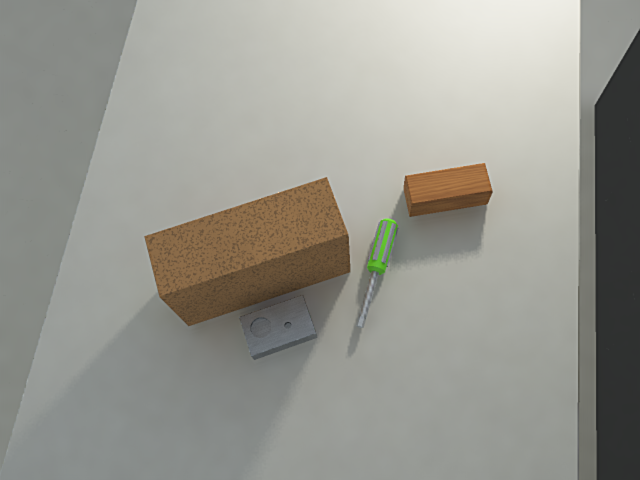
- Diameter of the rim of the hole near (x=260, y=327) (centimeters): 2.1
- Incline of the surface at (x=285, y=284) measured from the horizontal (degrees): 90
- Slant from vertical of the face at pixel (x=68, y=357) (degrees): 90
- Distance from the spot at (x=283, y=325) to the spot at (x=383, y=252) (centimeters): 12.7
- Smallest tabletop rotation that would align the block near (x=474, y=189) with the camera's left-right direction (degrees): 8
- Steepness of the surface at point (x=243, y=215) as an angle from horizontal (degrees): 0
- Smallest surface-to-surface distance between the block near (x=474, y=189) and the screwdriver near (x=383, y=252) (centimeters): 1.9
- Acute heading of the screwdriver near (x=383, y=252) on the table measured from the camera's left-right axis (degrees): 73
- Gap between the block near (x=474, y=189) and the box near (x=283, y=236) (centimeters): 8.1
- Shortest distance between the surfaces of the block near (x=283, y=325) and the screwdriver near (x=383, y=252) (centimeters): 4.0
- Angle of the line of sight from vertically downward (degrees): 21
